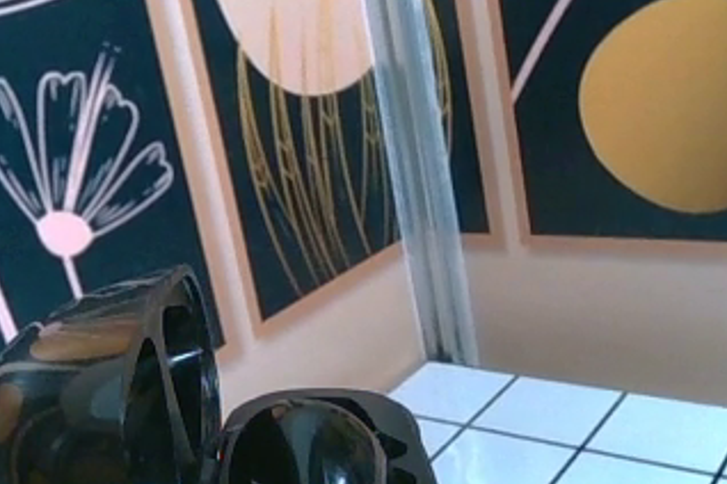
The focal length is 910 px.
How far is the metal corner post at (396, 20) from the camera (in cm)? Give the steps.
Physical size ≈ 5.5 cm
Edges: (367, 26), (426, 16)
Apparent size = √((426 - 367)² + (26 - 16)²) = 60 px
Distance = focal length × physical size / apparent size = 910 × 5.5 / 60 = 83.4 cm
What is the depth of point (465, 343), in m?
0.927
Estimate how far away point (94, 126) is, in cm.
61.8
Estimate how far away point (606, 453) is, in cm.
67.2
